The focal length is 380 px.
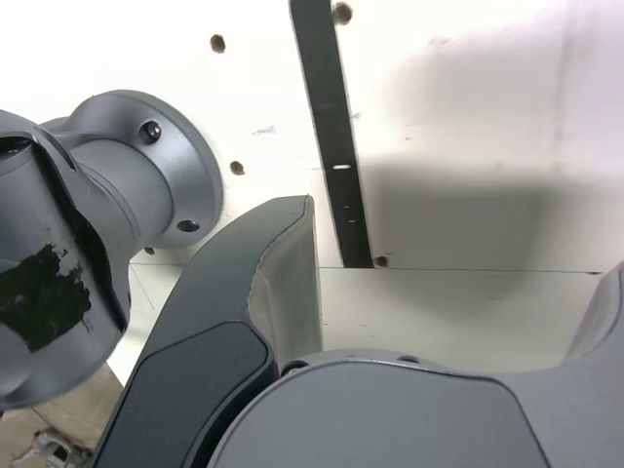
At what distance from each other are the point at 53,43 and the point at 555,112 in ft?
0.860

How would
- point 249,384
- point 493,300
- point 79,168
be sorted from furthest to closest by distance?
point 493,300 > point 79,168 > point 249,384

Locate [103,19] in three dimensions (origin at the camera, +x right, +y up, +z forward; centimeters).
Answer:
(-10.7, 11.3, 19.7)

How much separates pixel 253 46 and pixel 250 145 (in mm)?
52

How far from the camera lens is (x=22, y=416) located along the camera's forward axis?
2.738m

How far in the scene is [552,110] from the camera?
164mm

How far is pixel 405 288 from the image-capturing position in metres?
0.239

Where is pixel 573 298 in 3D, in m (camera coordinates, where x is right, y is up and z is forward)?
(0.148, -0.036, 0.211)

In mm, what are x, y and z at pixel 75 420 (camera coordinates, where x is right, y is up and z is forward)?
(-1657, -1322, 2675)

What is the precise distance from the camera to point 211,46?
0.622ft

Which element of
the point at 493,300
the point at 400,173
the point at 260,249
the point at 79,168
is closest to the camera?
the point at 260,249

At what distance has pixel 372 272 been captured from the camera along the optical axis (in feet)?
0.785

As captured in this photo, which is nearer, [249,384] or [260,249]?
[249,384]

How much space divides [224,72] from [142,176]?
70mm

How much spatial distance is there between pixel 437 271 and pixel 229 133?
145 mm

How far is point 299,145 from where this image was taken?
20.6cm

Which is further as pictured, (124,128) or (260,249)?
(124,128)

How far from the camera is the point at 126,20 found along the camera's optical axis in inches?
7.65

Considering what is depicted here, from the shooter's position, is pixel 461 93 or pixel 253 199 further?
pixel 253 199

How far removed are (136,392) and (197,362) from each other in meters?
0.011

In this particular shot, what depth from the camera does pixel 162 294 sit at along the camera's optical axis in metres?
0.311

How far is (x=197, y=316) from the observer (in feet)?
0.255

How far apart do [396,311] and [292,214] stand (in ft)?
0.546
